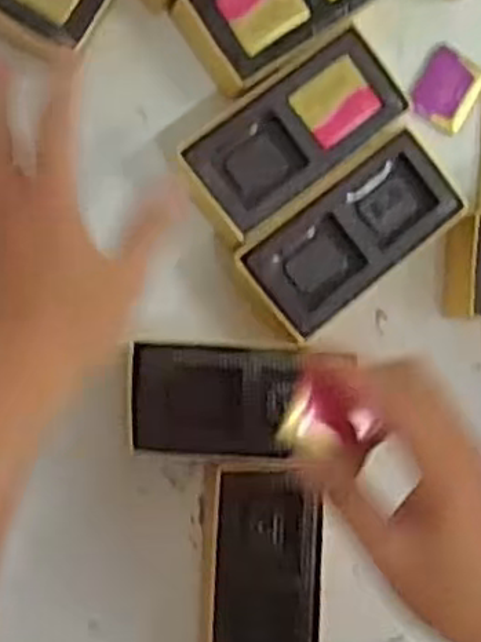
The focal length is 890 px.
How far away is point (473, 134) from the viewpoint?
0.504 meters

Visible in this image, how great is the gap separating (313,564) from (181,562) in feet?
0.230

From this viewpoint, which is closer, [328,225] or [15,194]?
[15,194]

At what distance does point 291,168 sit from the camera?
450 millimetres

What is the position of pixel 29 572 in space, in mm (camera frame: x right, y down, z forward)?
(-106, 127, 436)

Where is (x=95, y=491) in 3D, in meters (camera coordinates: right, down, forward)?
(-0.074, 0.087, 0.447)

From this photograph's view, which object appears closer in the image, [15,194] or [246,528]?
[15,194]

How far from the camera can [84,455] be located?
1.456ft

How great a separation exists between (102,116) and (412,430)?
0.751 ft

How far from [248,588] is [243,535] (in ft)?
0.088

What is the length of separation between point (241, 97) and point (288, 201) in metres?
0.057

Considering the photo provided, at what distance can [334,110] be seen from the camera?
0.453 m

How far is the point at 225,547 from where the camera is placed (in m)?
0.433

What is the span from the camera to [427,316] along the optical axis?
49.5 centimetres

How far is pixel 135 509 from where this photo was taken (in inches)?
17.87

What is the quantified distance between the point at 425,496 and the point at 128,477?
170 mm

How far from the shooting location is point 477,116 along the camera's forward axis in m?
0.504

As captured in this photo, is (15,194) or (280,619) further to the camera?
(280,619)

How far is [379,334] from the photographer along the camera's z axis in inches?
19.15

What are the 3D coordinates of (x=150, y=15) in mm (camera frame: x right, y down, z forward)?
(-46, -156, 458)

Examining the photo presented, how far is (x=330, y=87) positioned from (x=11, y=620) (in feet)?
1.022
